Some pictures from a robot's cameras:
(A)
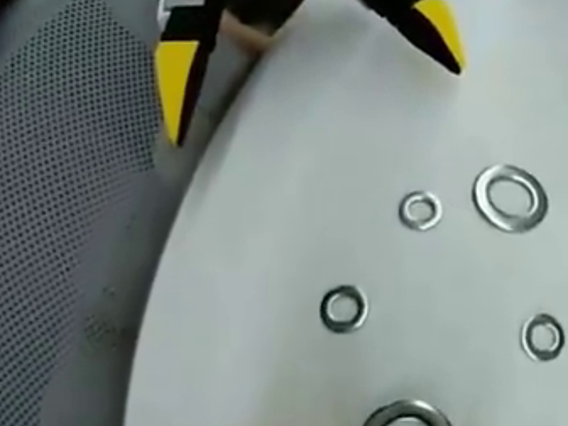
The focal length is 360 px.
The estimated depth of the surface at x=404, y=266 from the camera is 0.14m.
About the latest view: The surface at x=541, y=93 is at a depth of 0.17m.
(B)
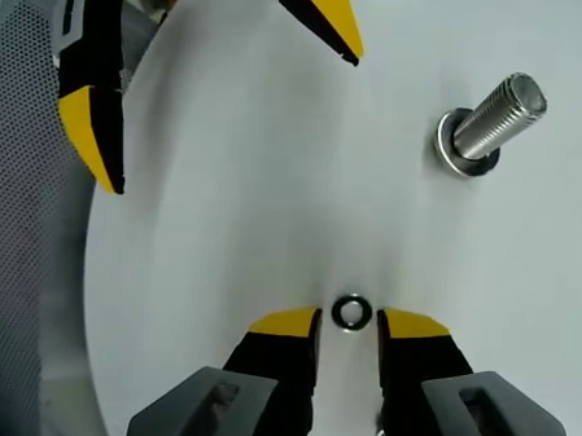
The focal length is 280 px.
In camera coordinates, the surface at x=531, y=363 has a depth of 0.10m.
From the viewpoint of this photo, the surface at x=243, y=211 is 0.14m away.
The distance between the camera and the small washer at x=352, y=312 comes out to 0.12m.
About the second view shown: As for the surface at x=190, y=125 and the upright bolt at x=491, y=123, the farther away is the surface at x=190, y=125.
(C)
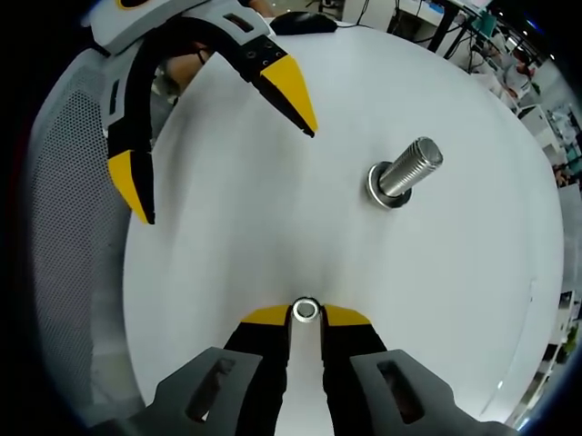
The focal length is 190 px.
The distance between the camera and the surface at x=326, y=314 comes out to 0.10m.
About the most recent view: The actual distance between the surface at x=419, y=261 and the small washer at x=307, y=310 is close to 0.10m.
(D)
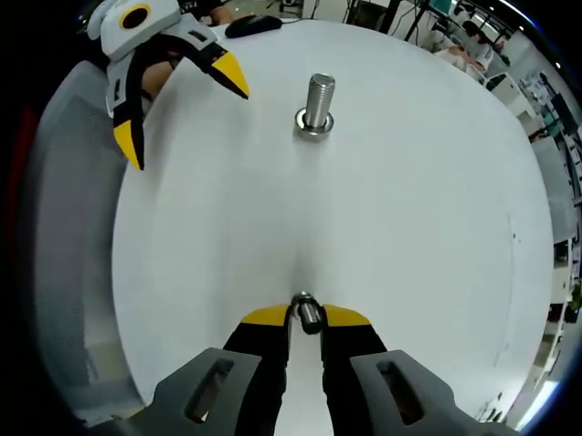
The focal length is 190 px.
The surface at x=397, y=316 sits 0.14m from the camera.
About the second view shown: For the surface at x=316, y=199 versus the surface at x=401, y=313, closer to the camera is the surface at x=401, y=313.
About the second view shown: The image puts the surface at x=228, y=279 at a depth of 0.13m.
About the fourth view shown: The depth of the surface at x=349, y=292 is 0.15m.
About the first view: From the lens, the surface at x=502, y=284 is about 0.12m away.
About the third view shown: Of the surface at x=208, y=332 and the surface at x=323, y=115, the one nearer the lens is the surface at x=208, y=332.
